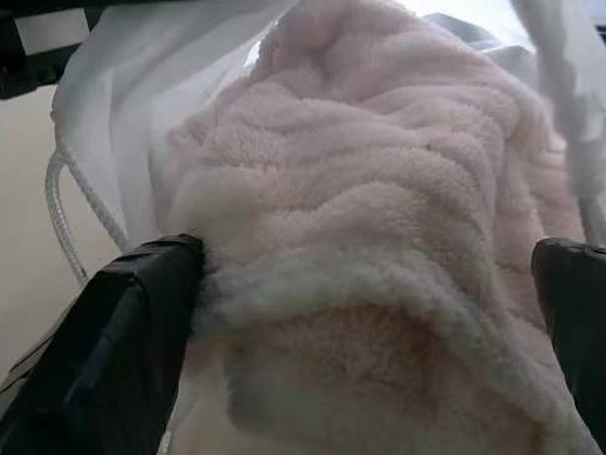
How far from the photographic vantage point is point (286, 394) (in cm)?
8.8

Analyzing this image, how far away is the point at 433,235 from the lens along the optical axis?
0.083 m

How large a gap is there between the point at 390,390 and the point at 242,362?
2.6cm

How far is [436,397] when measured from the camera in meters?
0.086

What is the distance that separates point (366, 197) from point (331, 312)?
20 mm

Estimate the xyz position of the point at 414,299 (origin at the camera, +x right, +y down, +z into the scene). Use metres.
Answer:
(0.018, 0.012, 0.080)

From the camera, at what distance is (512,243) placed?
100 mm

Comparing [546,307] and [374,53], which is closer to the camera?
[546,307]

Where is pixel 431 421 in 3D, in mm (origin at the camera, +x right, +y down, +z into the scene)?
(22, 34, 87)

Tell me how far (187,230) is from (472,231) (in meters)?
0.056

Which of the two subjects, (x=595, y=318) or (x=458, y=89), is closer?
(x=595, y=318)

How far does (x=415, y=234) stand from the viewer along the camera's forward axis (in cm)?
8.2

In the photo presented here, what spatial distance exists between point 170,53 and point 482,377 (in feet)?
0.298

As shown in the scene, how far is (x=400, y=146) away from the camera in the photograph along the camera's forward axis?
0.092 meters

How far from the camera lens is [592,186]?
95mm

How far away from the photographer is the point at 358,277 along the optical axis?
0.080 metres

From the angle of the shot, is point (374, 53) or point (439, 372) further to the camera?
point (374, 53)

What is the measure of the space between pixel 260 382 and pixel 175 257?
0.027 m

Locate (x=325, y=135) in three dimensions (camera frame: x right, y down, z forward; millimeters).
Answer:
(5, -19, 101)

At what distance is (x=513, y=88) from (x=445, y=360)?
0.218 feet

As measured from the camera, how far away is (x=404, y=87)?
11.4cm
